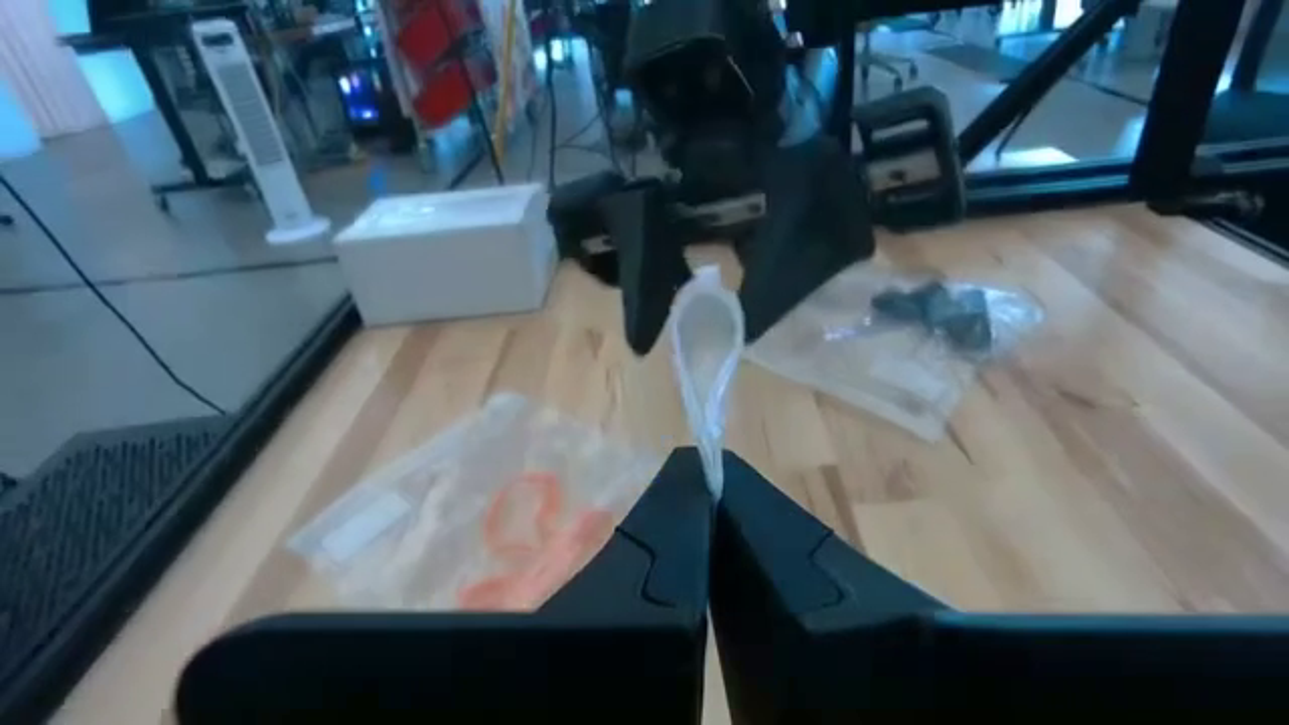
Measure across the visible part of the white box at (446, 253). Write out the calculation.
Actual size ~ 11.2 cm
Edge pixels: (440, 193), (453, 318)
Size in pixels = sqrt((453 - 440)**2 + (318 - 193)**2) = 126 px
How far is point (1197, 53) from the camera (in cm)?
52.9
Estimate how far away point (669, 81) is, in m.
0.265
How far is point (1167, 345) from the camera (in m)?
0.406
